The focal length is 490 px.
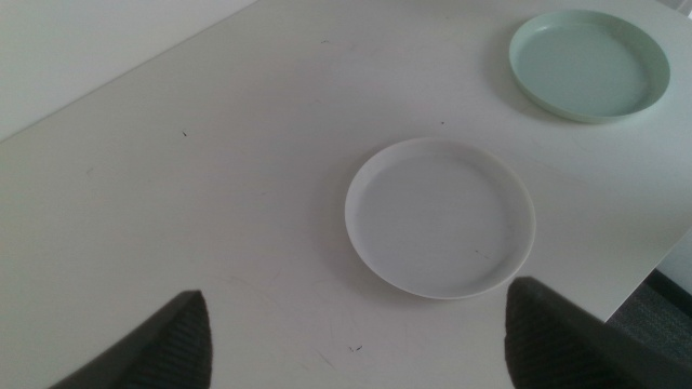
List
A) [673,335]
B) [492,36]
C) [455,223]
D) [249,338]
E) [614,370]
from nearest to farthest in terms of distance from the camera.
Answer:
1. [614,370]
2. [249,338]
3. [455,223]
4. [492,36]
5. [673,335]

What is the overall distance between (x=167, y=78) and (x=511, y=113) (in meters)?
0.448

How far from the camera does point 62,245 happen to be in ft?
1.683

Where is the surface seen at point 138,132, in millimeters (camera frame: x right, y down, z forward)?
(-253, -76, 603)

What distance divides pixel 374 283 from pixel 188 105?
342 mm

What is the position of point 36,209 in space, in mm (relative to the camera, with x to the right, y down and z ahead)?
(-339, 16, 540)

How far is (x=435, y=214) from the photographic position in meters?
0.508

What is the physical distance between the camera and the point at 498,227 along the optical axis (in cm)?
49.5

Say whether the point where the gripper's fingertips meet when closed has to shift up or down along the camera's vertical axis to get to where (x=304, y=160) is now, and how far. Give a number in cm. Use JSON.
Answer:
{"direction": "up", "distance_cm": 7.1}

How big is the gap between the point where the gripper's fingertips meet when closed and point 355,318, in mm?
346

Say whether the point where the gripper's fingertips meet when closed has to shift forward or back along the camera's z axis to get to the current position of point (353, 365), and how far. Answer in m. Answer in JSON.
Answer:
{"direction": "forward", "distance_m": 0.312}

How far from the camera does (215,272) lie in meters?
0.488

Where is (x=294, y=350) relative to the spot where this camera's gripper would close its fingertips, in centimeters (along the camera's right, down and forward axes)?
(-5.0, 10.9, 32.2)

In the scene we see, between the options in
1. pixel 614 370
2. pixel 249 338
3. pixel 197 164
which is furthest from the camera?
pixel 197 164

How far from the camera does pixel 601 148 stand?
553 mm

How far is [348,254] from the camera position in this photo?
493 mm

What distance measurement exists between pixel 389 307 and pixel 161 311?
1.228 feet

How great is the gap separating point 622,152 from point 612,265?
145 mm

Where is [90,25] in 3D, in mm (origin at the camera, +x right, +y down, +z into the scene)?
(-297, -197, 574)

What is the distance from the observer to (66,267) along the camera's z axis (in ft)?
1.638

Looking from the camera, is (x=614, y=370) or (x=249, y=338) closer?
(x=614, y=370)

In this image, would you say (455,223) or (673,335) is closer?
(455,223)

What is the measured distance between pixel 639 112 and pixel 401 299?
35.8 cm

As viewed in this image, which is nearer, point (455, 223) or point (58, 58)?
point (455, 223)

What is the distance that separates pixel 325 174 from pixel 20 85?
0.367 metres

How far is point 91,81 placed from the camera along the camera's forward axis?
619 mm

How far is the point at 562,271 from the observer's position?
0.473 meters
